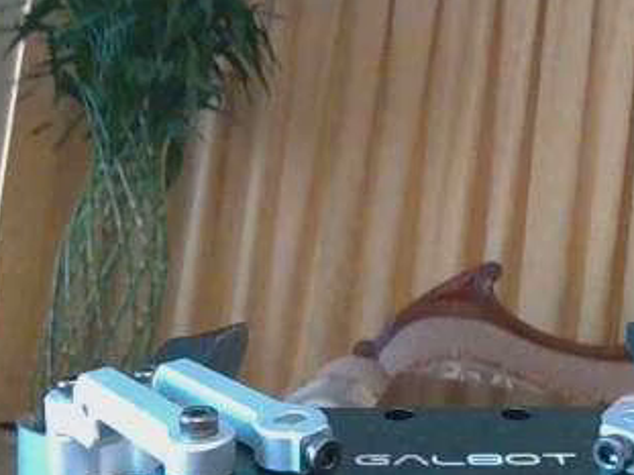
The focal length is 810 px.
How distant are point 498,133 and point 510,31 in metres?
0.357

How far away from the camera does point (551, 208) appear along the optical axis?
2646 mm

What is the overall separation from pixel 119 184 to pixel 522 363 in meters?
1.178

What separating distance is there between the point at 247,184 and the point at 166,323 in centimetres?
54.5

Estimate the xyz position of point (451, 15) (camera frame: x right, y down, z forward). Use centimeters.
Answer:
(47.0, -77.7, 271.8)

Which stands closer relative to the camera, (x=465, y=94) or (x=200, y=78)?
(x=200, y=78)

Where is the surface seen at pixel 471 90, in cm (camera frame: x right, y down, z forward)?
(53.5, -50.7, 270.2)

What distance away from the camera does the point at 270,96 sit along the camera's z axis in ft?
8.574

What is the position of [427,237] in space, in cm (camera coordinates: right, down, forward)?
(38.3, -0.3, 276.7)

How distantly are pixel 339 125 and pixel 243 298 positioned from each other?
69.0 cm

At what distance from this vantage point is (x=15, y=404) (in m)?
3.072

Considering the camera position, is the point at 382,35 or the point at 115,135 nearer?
the point at 115,135

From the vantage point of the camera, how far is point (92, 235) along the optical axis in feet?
7.253

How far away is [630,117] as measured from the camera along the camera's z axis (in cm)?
259.2

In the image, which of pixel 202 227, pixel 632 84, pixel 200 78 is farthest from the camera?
pixel 202 227

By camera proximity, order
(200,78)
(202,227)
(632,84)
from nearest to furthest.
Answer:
(200,78) → (632,84) → (202,227)

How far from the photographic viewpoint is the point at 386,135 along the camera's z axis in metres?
2.778

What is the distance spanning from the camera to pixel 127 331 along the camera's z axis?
2.441m

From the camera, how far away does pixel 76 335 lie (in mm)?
2352

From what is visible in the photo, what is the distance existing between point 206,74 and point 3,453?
1.550 metres

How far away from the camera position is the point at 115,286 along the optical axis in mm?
2422

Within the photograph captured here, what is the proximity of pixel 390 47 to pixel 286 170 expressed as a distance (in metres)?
0.566
